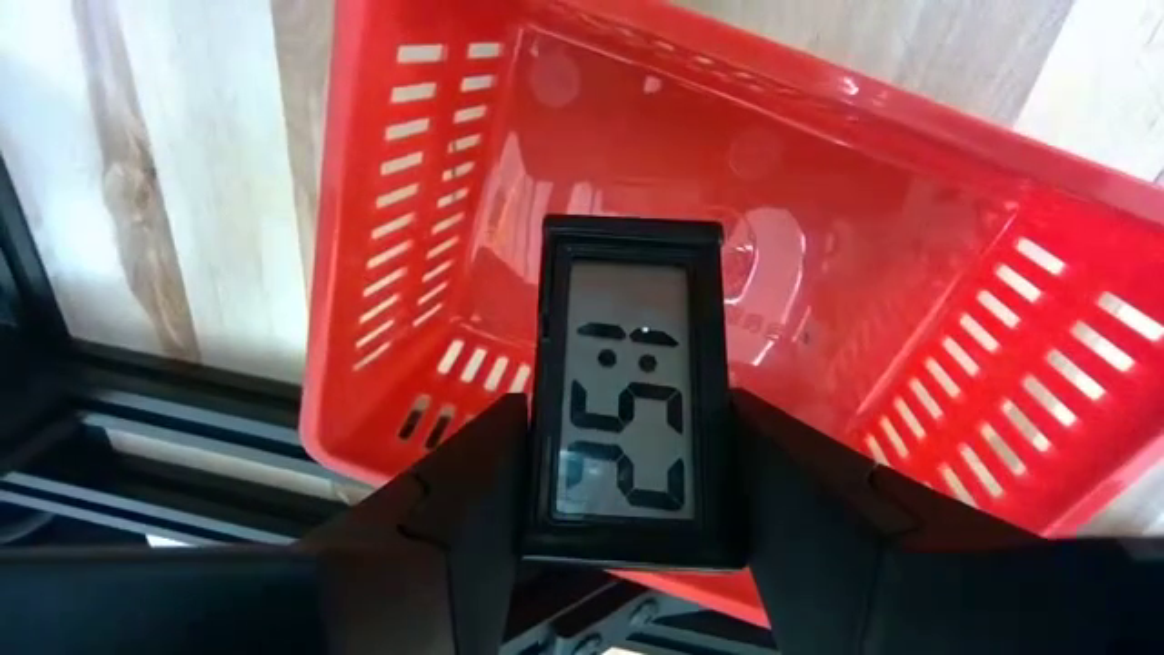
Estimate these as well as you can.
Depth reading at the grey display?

It's about 3.6in away.

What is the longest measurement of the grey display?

My estimate is 1.6in.

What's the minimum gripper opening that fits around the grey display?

Close to 0.8in.

